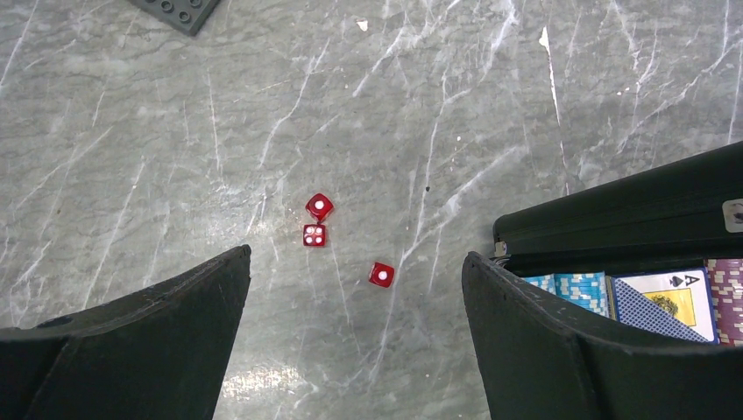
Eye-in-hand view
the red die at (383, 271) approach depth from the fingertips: 0.075 metres
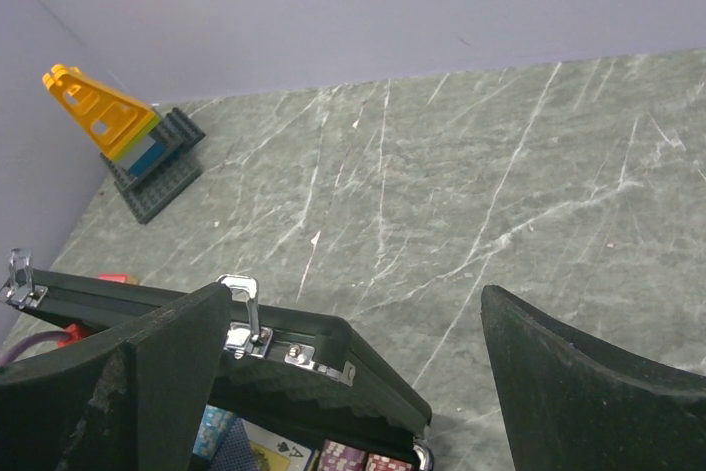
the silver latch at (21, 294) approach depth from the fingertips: 0.080 metres
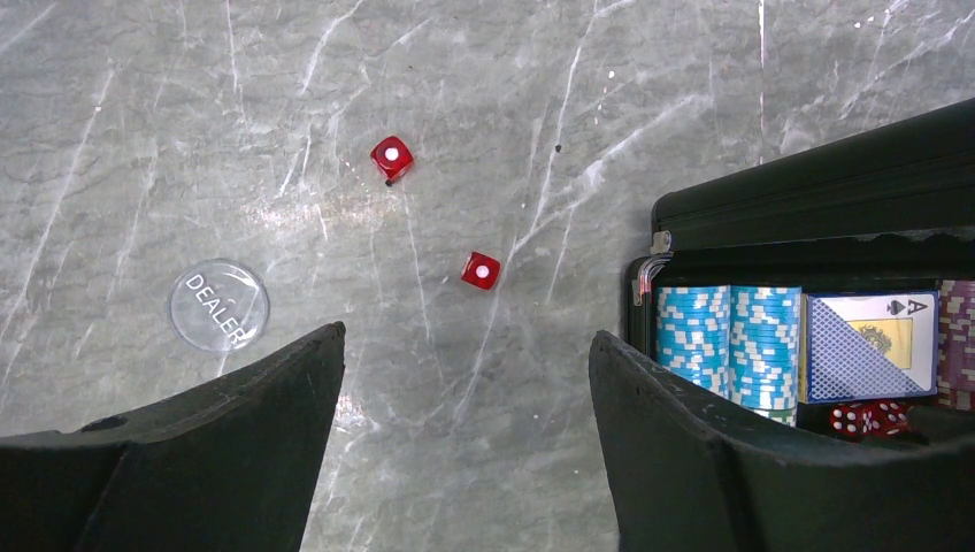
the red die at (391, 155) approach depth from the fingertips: 0.133 metres
